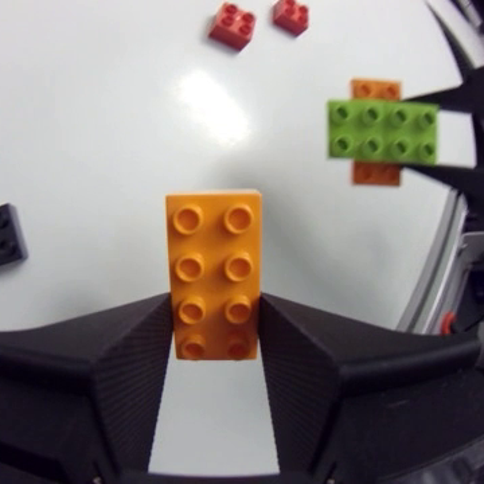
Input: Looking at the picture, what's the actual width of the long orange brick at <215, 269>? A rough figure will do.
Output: 31 millimetres
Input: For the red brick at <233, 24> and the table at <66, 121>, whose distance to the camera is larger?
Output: the red brick
